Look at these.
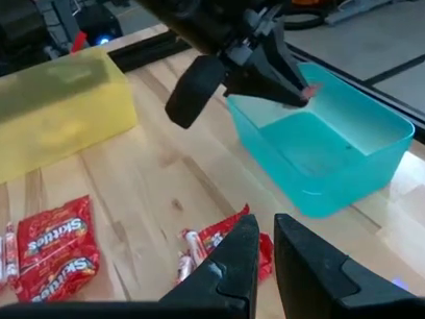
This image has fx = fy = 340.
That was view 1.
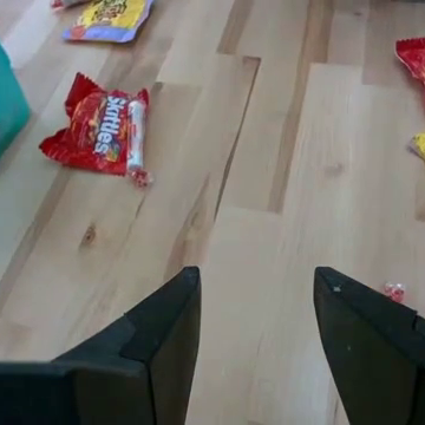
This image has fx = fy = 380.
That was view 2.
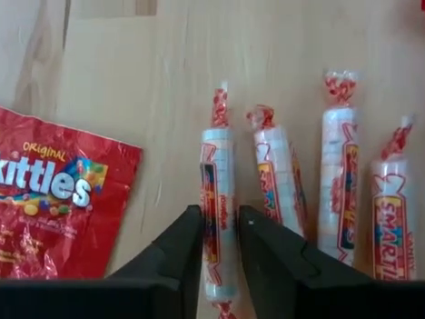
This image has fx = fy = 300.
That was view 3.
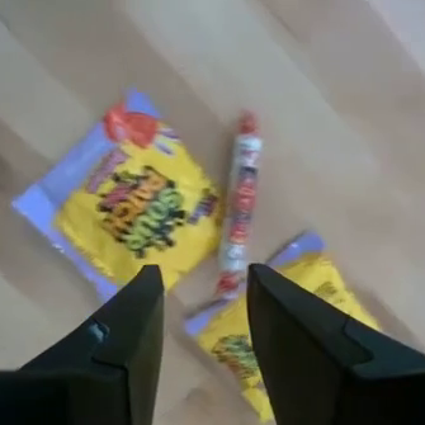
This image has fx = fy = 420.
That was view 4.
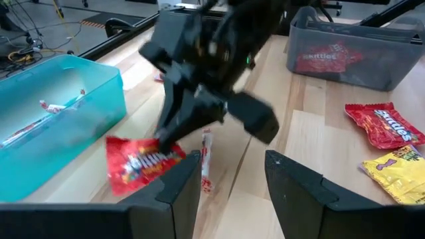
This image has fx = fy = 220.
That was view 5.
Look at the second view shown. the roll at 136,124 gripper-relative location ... left by 8 centimetres; up by 2 centimetres; forward by 21 centimetres
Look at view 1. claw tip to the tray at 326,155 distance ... 31 centimetres
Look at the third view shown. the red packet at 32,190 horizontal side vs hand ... left
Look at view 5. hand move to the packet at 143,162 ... left by 8 centimetres; down by 6 centimetres; forward by 9 centimetres
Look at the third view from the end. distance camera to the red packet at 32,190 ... 12 centimetres
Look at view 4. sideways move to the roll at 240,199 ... right by 2 centimetres
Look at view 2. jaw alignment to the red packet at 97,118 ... left by 11 centimetres; up by 2 centimetres
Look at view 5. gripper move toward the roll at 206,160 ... left by 2 centimetres; down by 7 centimetres; forward by 13 centimetres
